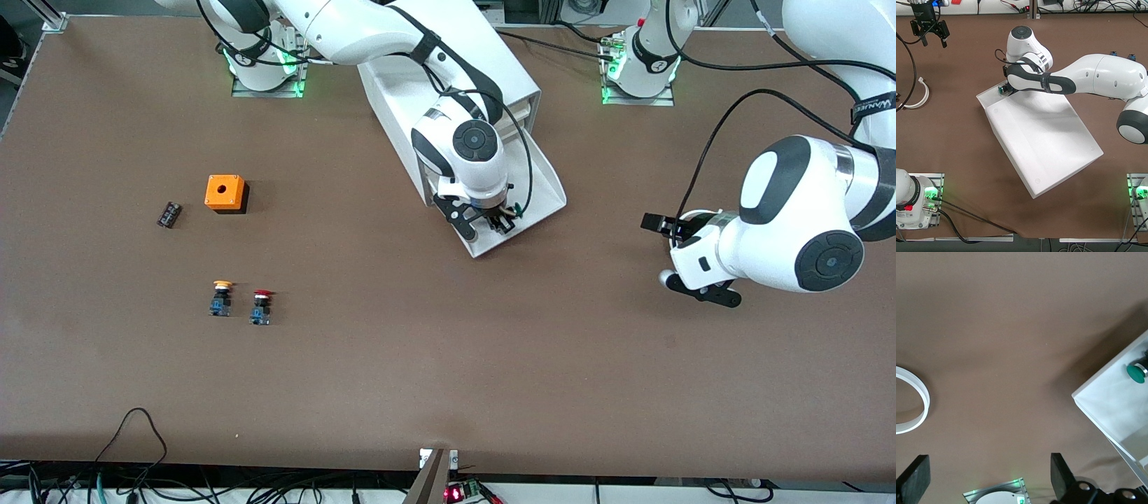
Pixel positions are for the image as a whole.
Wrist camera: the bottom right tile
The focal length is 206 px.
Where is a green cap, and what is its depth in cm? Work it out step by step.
Location: (1137, 373)
Edge pixels: (1128, 365), (1144, 381)
Size in pixels = sqrt((1144 - 1128)^2 + (381 - 365)^2) = 23 px
Physical size: about 3.9 cm
Depth = focal length * physical size / size in pixels = 206 * 3.9 / 23 = 34.9 cm
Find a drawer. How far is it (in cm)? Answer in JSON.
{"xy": [1129, 416], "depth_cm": 44.6}
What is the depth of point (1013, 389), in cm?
44.8
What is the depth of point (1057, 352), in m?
0.416
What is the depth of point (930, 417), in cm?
45.5
